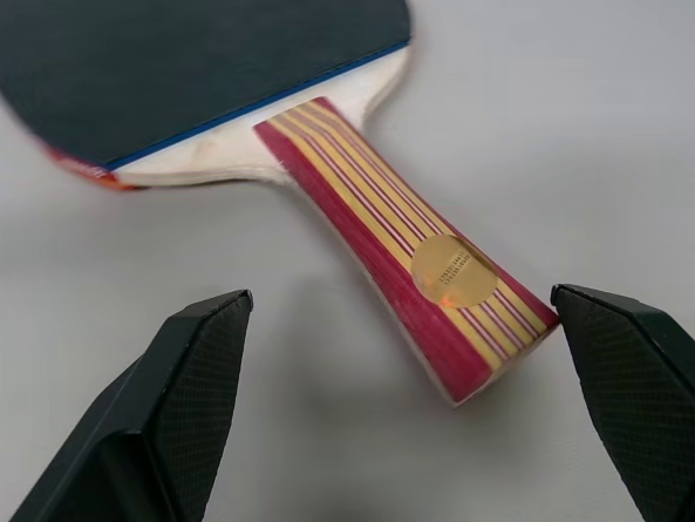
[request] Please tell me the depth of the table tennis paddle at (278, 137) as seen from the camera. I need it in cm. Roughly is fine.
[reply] Close to 14 cm.
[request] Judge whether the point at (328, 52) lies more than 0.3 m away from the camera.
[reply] no
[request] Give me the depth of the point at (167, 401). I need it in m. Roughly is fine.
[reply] Depth: 0.06 m.
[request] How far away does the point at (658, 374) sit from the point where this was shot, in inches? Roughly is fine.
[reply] Estimated at 3 in.
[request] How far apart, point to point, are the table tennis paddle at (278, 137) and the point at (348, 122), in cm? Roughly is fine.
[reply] About 2 cm, straight-line.
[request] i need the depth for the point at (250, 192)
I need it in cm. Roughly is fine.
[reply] Roughly 15 cm.
